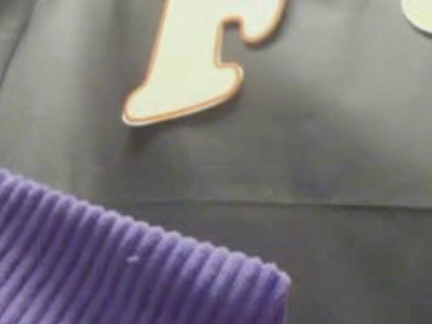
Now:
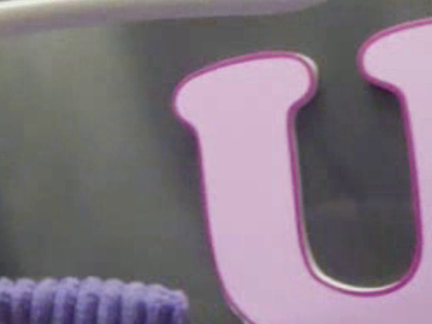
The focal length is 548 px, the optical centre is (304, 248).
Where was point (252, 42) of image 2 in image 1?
hidden
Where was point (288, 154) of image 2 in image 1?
out of view
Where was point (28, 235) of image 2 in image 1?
out of view
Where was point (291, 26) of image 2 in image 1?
hidden
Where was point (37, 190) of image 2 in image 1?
out of view
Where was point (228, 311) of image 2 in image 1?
out of view
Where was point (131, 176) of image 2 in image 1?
out of view
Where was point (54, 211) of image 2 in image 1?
out of view
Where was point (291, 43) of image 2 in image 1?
out of view
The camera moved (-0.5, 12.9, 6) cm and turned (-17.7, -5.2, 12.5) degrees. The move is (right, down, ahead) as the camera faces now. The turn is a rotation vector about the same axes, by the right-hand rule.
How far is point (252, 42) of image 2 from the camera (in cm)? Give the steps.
Match in image 1: hidden, so can't triangulate
Depth by eye ≈ 44.4 cm
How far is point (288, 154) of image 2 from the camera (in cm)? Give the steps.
Match in image 1: out of view, so can't triangulate
Depth by eye ≈ 43.3 cm
